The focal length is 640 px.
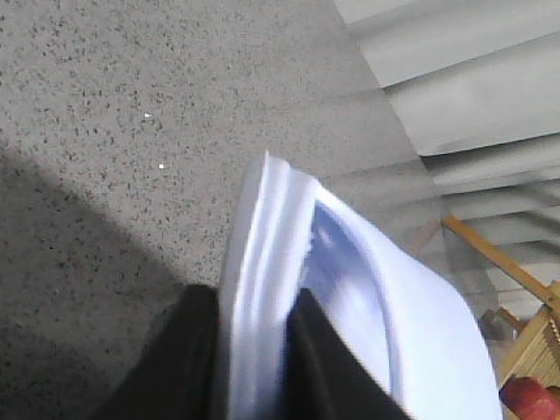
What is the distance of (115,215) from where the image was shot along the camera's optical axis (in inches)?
11.41

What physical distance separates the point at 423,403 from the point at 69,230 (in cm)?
17.9

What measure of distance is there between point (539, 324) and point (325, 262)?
0.847 metres

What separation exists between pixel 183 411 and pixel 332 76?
571 millimetres

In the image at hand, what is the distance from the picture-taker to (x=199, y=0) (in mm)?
394

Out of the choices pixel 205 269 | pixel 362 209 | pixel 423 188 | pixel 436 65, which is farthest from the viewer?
pixel 423 188

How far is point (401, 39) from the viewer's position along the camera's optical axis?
0.737 meters

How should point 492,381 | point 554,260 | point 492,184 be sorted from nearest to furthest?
point 492,381 < point 492,184 < point 554,260

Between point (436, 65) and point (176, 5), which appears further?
point (436, 65)

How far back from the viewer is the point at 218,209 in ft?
1.239

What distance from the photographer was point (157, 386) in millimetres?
82

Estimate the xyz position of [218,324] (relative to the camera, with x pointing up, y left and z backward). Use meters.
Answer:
(-0.017, 0.009, -0.099)

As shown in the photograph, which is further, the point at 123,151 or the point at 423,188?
the point at 423,188

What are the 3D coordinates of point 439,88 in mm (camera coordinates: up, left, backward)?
(157, -205, -829)

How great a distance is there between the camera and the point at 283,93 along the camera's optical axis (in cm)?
50.0

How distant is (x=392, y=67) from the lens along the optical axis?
0.772 m

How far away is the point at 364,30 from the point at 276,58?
26.7cm

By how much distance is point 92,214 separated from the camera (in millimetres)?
275

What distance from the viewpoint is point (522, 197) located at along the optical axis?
1.094 meters

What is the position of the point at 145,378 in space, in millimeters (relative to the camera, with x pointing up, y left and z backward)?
(-21, 17, -83)

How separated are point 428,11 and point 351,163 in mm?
213

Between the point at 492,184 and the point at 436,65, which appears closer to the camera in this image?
the point at 436,65

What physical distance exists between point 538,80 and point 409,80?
0.503ft
